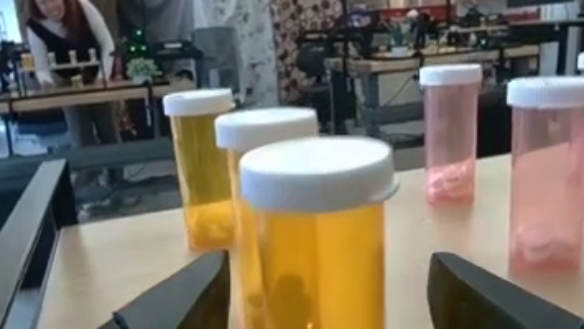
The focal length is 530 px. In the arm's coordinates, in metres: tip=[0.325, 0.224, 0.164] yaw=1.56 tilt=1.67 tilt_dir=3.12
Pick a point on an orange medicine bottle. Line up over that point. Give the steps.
Orange medicine bottle: pixel (318, 303)
Going straight down, the gripper lands at: (340, 277)
Error right in the picture ≈ -0.005 m
Error up in the picture ≈ -0.014 m
Picture right, in the arm's axes = (cos(yaw), sin(yaw)) = (cos(1.56), sin(1.56)) = (0.011, 1.000)
Picture up, in the arm's axes = (-sin(yaw), cos(yaw)) = (-1.000, 0.011)
Move = error right × picture right + error up × picture up = -0.005 × (0.011, 1.000) + (-0.014) × (-1.000, 0.011) = (0.014, -0.005) m
Target = tip + move = (0.325, 0.224) + (0.014, -0.005) = (0.339, 0.219) m
Length of the move = √(0.014² + (-0.005)²) = 0.015 m
Lined up to begin with (within 0.02 m)? 0.015 < 0.02, so yes
